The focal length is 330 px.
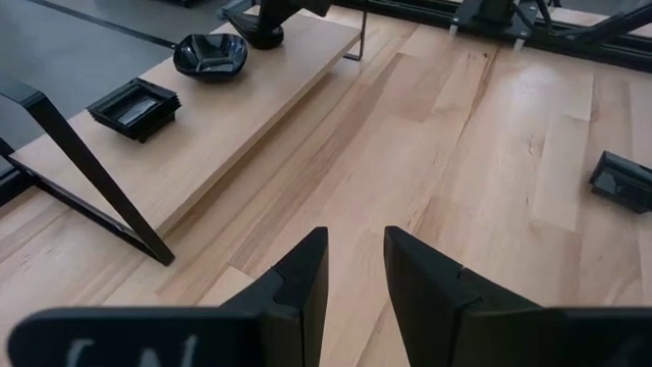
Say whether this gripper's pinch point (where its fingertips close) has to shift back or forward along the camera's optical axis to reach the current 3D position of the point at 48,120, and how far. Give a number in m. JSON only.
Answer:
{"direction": "forward", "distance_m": 0.055}

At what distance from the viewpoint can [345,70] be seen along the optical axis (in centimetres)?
49.6

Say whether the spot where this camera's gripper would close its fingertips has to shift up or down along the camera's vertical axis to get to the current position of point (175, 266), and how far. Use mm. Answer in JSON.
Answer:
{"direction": "down", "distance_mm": 53}

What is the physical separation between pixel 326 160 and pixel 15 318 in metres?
0.306

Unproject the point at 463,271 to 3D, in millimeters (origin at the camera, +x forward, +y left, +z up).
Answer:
(72, -29, -19)

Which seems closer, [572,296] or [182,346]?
[182,346]

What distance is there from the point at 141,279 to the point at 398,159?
28.4cm

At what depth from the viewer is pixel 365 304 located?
272mm

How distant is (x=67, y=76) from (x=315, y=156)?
8.005 ft

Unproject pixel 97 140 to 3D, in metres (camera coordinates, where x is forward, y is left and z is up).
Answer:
(0.334, 0.236, 0.047)

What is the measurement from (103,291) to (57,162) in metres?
0.137

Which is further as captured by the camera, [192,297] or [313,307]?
[192,297]

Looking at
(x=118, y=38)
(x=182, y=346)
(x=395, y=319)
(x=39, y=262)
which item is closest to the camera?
(x=182, y=346)

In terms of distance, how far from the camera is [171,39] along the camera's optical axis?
7.715ft

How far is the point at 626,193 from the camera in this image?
330 millimetres

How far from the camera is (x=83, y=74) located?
6.827 ft

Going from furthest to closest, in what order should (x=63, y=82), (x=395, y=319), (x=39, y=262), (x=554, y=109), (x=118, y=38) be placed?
(x=118, y=38), (x=63, y=82), (x=554, y=109), (x=39, y=262), (x=395, y=319)

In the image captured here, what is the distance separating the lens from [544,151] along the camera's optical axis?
15.14 inches

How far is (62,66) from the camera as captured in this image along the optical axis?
2.147 m

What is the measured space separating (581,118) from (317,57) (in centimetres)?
35.2

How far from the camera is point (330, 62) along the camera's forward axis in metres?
0.433

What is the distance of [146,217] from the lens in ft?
0.893

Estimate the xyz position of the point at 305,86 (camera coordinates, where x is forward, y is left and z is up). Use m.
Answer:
(0.397, 0.028, 0.121)

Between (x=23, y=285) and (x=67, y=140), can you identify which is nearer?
(x=67, y=140)

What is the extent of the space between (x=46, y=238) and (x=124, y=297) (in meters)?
0.112

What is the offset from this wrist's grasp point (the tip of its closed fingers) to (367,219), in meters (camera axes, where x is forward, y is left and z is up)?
(0.215, -0.028, -0.014)

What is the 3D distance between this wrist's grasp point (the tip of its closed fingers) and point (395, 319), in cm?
18.3
